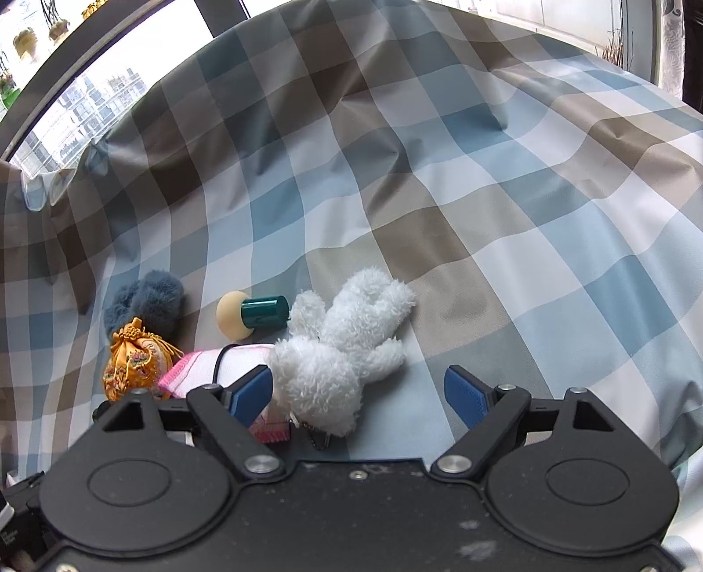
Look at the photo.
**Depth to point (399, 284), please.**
22.2 centimeters

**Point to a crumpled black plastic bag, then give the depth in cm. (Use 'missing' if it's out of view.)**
missing

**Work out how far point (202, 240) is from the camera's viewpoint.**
36.2 centimeters

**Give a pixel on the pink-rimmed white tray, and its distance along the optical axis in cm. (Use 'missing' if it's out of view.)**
missing

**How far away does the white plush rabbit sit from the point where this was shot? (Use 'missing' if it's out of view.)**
18.3 centimeters

